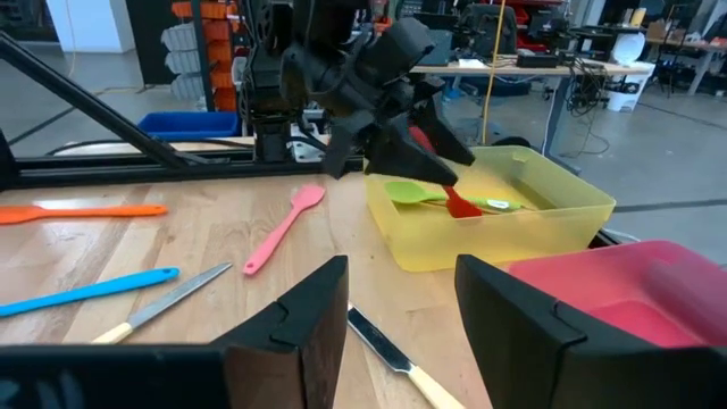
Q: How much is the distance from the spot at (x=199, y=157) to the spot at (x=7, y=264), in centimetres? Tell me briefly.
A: 25.4 centimetres or so.
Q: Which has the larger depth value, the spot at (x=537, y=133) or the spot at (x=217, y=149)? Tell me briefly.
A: I think the spot at (x=537, y=133).
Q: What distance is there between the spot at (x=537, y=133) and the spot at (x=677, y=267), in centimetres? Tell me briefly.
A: About 310.4 centimetres, straight-line.
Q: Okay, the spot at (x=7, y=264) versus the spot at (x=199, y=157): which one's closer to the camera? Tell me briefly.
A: The spot at (x=7, y=264) is closer.
